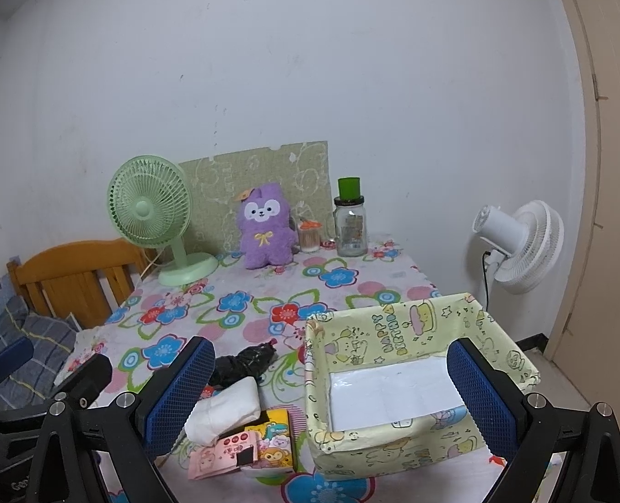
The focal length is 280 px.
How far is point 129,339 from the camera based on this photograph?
44.3 centimetres

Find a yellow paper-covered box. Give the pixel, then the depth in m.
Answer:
(405, 376), 0.302 m

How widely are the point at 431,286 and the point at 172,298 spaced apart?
1.838 ft

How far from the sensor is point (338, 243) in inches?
27.16

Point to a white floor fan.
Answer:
(520,246)

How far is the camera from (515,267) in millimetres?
628

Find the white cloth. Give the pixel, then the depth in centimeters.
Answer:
(224,410), 24.6 centimeters

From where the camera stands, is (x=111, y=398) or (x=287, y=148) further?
(x=287, y=148)

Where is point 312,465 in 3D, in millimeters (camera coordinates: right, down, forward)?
(-2, 211, 220)

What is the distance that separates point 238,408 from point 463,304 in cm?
28.0

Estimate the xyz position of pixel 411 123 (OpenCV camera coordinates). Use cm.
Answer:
(27.9, -36.5, 69.8)

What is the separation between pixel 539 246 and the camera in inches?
21.53

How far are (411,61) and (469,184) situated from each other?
417 millimetres

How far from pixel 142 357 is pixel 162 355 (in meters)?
0.043

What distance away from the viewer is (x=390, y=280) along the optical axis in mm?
555

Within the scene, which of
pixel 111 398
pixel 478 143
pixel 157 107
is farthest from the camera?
pixel 478 143

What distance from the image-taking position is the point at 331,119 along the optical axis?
2.288 feet

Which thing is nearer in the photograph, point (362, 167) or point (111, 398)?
point (111, 398)

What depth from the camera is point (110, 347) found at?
1.371 ft

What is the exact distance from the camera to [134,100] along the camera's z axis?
0.635m
